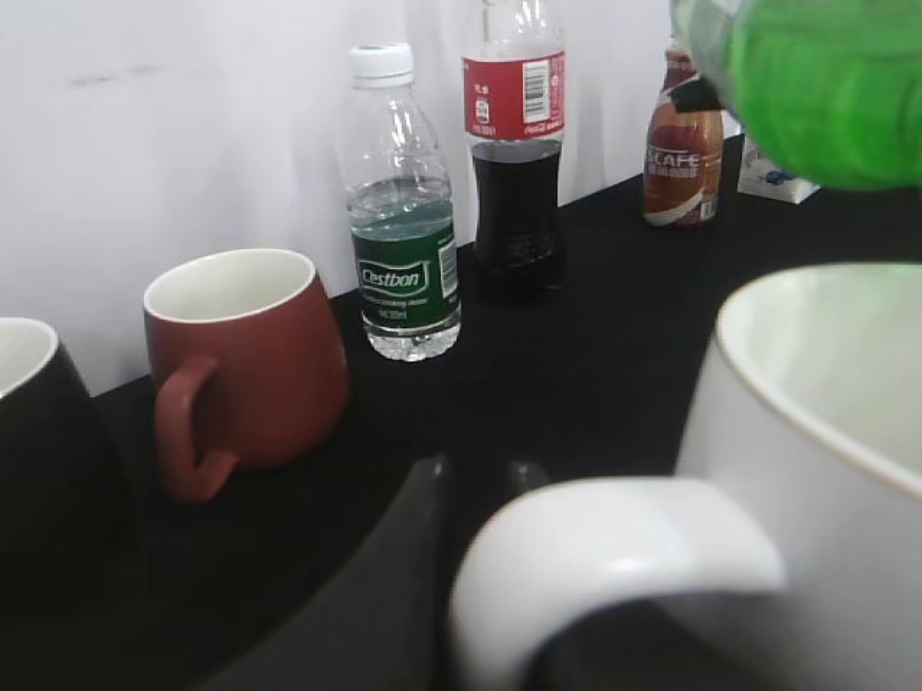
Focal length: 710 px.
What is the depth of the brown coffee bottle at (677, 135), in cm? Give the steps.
Actual size ≈ 4.9 cm
Opposite edges: (648, 133), (721, 140)
Size in pixels = √((721 - 648)² + (140 - 133)²) = 73 px
Distance from the camera = focal length × actual size / size in pixels = 710 × 4.9 / 73 = 47.7 cm
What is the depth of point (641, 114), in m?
0.627
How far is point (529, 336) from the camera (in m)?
0.409
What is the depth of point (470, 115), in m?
0.418
